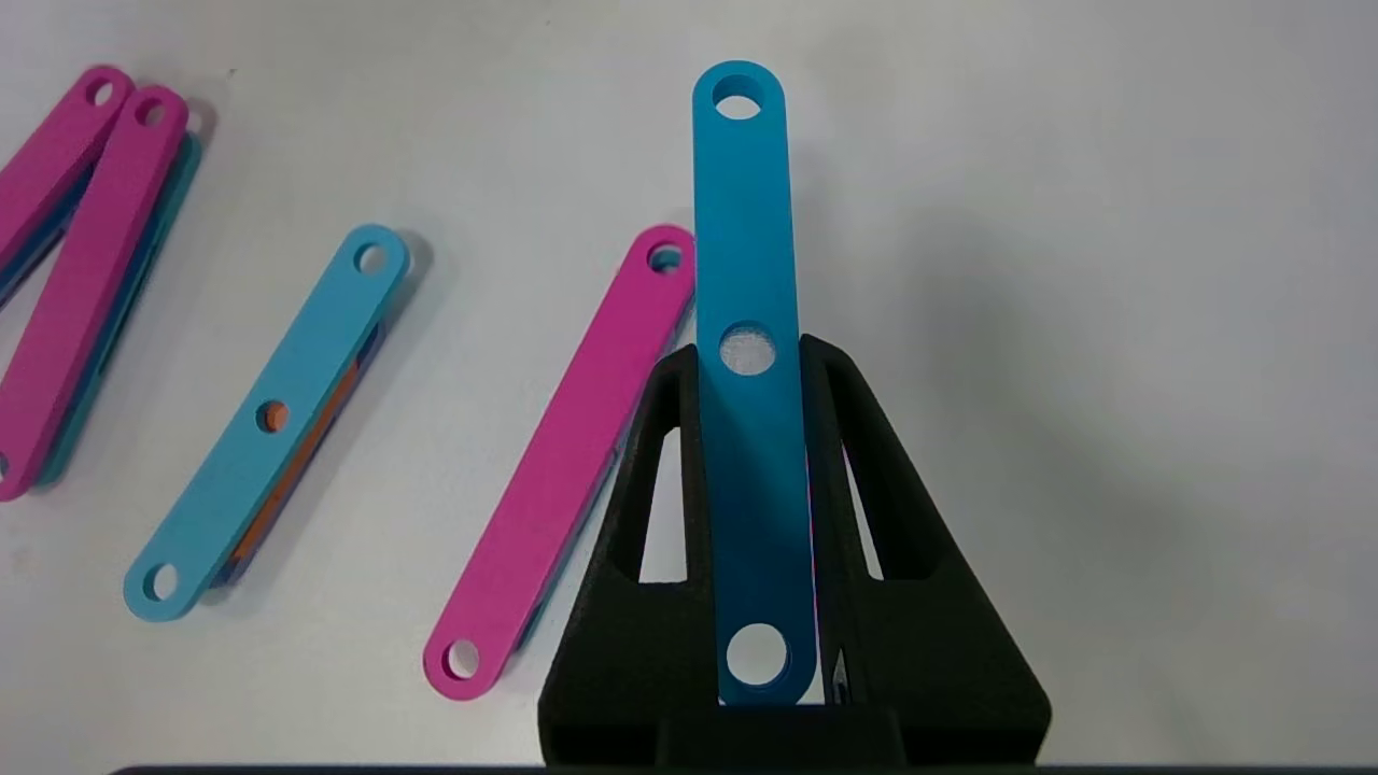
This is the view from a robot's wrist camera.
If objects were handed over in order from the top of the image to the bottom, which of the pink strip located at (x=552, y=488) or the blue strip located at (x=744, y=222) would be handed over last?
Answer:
The pink strip
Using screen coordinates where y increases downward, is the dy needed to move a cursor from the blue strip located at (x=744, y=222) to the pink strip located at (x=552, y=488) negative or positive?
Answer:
Positive
